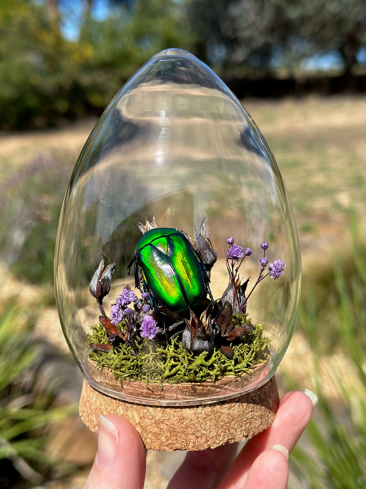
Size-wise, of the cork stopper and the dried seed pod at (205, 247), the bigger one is the cork stopper.
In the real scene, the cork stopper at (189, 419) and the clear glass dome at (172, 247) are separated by two inches, point to point.
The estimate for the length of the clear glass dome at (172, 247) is four inches.
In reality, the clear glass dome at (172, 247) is three inches wide.
